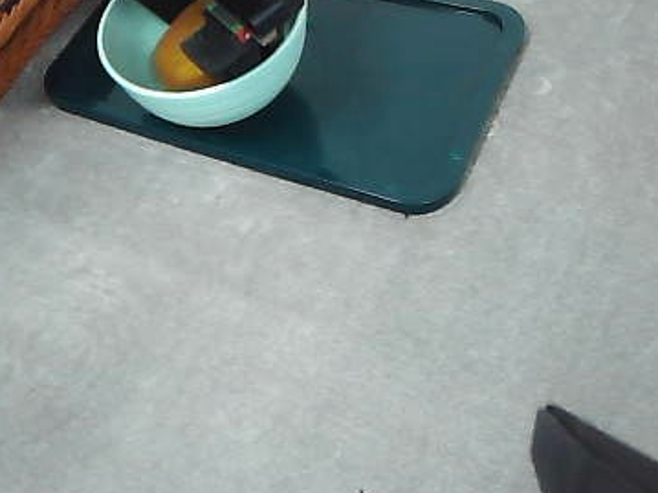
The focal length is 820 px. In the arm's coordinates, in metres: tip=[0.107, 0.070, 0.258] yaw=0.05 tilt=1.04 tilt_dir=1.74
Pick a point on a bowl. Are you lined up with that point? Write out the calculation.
Bowl: at (233, 94)
Where the gripper would land if lowered straight down: below the image
Gap right in the image ≈ -0.034 m
Gap up in the image ≈ 0.275 m
Image right, in the arm's axes = (cos(yaw), sin(yaw)) = (cos(0.05), sin(0.05)) = (0.999, 0.050)
Image up, in the arm's axes = (-sin(yaw), cos(yaw)) = (-0.050, 0.999)
Move = gap right · image right + gap up · image up = -0.034 · (0.999, 0.050) + 0.275 · (-0.050, 0.999) = (-0.048, 0.273) m
Target = tip + move = (0.107, 0.070) + (-0.048, 0.273) = (0.059, 0.343) m
Distance to move = √((-0.048)² + 0.273²) = 0.277 m
Lined up (within 0.02 m)? 0.277 ≥ 0.02, so no
